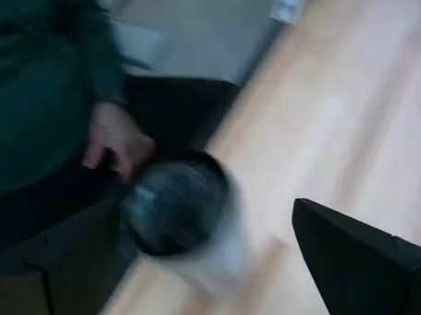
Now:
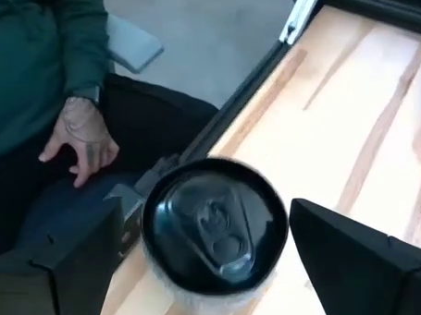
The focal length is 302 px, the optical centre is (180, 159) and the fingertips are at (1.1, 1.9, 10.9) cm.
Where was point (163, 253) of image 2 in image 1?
[142, 239]
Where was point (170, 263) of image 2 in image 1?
[151, 246]
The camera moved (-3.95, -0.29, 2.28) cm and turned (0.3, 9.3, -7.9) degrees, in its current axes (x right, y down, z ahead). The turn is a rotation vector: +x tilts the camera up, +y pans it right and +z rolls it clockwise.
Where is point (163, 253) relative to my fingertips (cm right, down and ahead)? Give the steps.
Match in image 1: (142, 239)
Lens distortion: small
With the camera's turn undone = (142, 239) rotated by (-0.3, -9.3, 7.9) degrees = (79, 234)
Parallax in x = 79 − 163 = -84 px
Pixels from centre = 79 − 180 = -101 px
Depth = (focal length × move right − pixels from centre × move ahead) ÷ parallax = (302 × (-3.95) − (-101) × 2.28) ÷ (-84) = (-1192.9 − (-230.28)) ÷ (-84) = -962.62 ÷ (-84) = 11.5 cm
Right of the camera = (x − centre x) × depth ÷ focal length = (163 − 180) × 11.5 ÷ 302 = -0.6 cm
Down from the camera = (y − centre y) × depth ÷ focal length = (253 − 159) × 11.5 ÷ 302 = 3.6 cm
From the fingertips = (right, down, depth) − fingertips = (-0.6, 3.6, 11.5) − (1.1, 1.9, 10.9) = (-1.7, 1.7, 0.6) cm
Between the fingers? maybe
